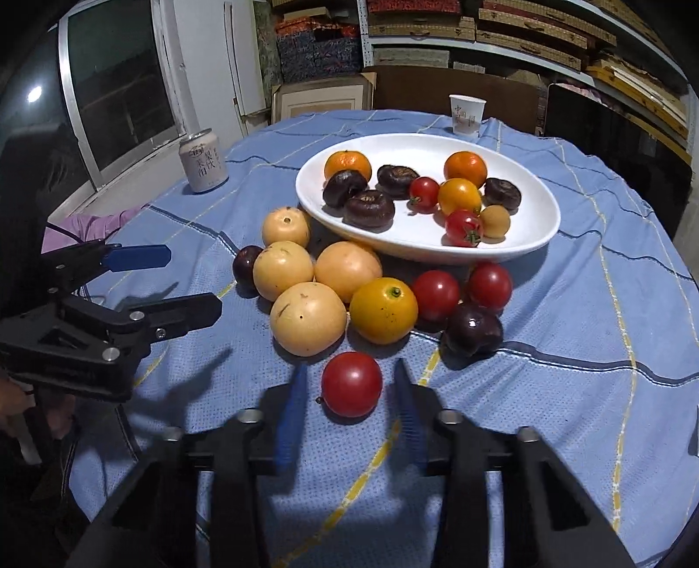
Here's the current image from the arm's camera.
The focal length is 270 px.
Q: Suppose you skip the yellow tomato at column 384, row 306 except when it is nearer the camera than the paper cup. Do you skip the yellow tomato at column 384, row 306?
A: no
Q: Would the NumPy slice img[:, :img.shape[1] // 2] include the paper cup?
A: no
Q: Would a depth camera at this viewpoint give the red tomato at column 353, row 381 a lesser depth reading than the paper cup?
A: yes
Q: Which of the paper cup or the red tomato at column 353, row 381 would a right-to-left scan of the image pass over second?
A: the red tomato
